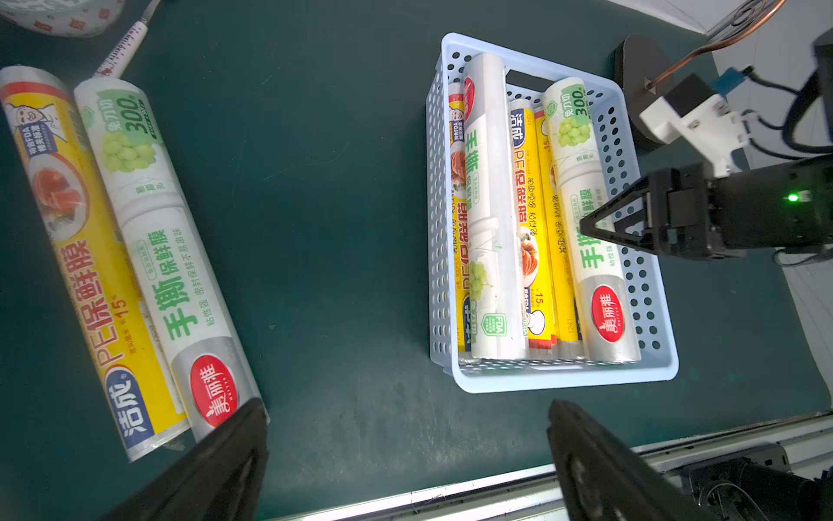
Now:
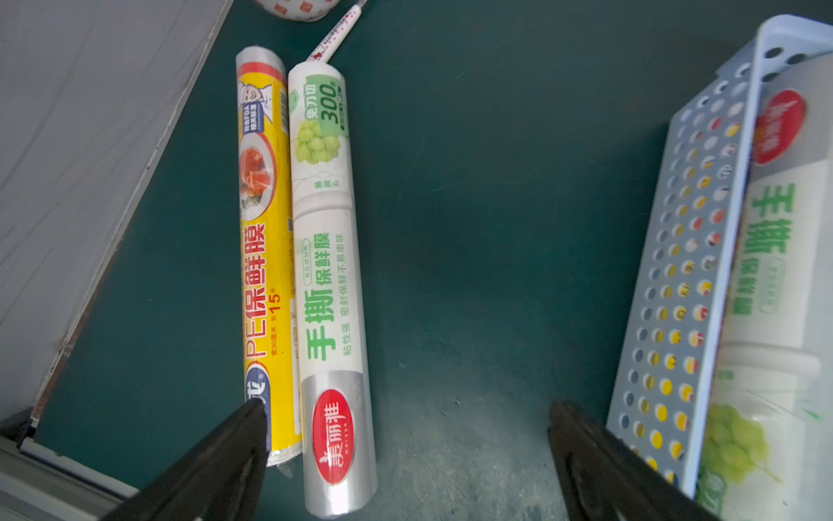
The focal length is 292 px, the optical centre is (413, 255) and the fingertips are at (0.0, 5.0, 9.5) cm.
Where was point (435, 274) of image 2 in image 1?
[283, 246]
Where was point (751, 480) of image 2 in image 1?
[483, 293]
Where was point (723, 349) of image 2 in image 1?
[468, 231]
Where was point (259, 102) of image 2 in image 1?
[42, 122]
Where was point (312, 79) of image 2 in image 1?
[105, 94]
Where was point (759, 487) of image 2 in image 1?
[485, 294]
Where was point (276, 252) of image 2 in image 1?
[108, 262]
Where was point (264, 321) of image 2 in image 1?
[113, 327]
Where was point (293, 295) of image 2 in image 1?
[140, 298]
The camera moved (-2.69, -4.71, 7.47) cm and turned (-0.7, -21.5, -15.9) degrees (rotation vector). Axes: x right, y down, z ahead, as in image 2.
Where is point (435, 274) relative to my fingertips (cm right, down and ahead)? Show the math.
In image 1: (283, 246)
Lens distortion: small
Without the rotation = (283, 246) rotated by (0.7, 21.5, 15.9) degrees = (406, 225)
Shift in y = 225 - 274 = -49 px
Pixels from centre = 225 - 255 = -30 px
Depth = (focal length × move down - pixels from centre × move ahead) / shift = (292 × (-4.71) - (-30) × 7.47) / (-49) = (-1375.32 - (-224.1)) / (-49) = -1151.22 / (-49) = 23.5 cm
Right of the camera = (x - centre x) × depth / focal length = (435 - 413) × 23.5 / 292 = 1.8 cm
Down from the camera = (y - centre y) × depth / focal length = (274 - 255) × 23.5 / 292 = 1.5 cm
From the fingertips = (right, down, depth) - fingertips = (1.8, 1.5, 23.5) - (0.0, 5.0, 9.5) = (1.8, -3.5, 14.0) cm
Between the fingers? no
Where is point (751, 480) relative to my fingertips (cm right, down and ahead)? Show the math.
In image 1: (483, 293)
Lens distortion: small
Without the rotation = (483, 293) rotated by (0.7, 21.5, 15.9) degrees = (599, 334)
Shift in x = 599 - 751 = -152 px
Pixels from centre = 599 - 413 = 186 px
Depth = (focal length × move right - pixels from centre × move ahead) / shift = (292 × (-2.69) - 186 × 7.47) / (-152) = (-785.48 - 1389.42) / (-152) = -2174.9 / (-152) = 14.3 cm
Right of the camera ≈ 16.7 cm
Down from the camera ≈ 10.4 cm
From the fingertips = (right, down, depth) - fingertips = (16.7, 10.4, 14.3) - (0.0, 5.0, 9.5) = (16.7, 5.4, 4.8) cm
Between the fingers? no
